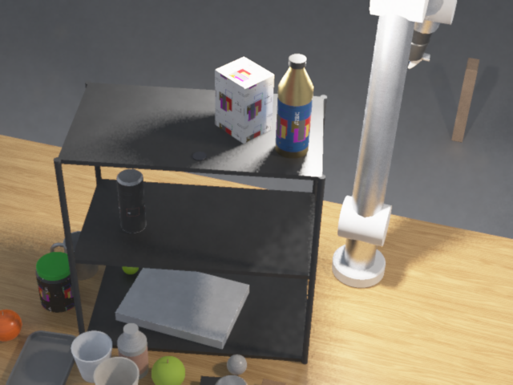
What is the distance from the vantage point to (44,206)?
2.300 meters

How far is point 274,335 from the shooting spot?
6.454 ft

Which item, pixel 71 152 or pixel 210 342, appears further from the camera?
pixel 210 342

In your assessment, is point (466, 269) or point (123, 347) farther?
point (466, 269)

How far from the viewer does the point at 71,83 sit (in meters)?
3.930

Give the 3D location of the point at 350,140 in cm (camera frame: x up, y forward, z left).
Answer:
(21.2, 365.0, -38.6)

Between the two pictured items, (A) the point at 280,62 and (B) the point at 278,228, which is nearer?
(B) the point at 278,228

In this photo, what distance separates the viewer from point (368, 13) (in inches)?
177.42

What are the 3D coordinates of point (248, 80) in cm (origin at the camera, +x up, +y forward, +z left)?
(20.2, 161.2, 1.5)

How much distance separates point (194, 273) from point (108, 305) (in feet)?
0.687

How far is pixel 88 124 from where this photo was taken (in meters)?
1.706

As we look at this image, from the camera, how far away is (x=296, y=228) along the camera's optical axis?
73.48 inches

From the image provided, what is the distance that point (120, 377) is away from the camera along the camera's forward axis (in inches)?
71.84

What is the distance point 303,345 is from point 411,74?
2414 mm

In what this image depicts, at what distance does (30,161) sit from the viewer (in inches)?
96.25

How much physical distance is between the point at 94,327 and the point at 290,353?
438 millimetres

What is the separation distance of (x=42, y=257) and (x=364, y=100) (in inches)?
86.25
